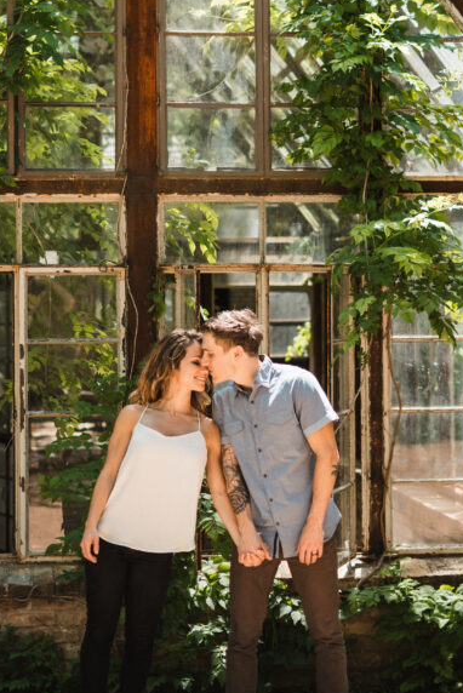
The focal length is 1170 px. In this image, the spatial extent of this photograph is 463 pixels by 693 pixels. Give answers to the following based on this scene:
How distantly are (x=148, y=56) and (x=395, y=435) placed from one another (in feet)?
9.51

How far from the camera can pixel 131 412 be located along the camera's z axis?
5.29 m

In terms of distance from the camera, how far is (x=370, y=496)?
7.62 m

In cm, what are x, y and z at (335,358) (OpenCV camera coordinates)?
(68, 7, 773)

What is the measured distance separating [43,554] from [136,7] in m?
3.50

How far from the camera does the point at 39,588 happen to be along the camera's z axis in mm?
7119

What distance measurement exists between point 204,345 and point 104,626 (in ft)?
4.51

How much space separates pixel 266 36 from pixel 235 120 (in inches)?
22.8

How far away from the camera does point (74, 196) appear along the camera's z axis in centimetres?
731

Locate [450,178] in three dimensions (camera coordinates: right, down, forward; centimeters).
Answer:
(143, -110, 765)

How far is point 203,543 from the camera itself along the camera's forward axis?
7687 millimetres

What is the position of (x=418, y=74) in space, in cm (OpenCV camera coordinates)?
(123, -178, 761)

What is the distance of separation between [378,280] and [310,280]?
31.5 inches

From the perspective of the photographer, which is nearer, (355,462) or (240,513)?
(240,513)

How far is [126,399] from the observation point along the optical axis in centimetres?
712

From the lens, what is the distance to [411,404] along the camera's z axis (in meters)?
7.69

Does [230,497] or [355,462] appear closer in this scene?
[230,497]

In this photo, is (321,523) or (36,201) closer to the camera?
(321,523)

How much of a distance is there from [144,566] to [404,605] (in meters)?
2.39

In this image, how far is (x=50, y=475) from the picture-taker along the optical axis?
24.1 ft

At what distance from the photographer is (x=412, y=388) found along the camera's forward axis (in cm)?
769
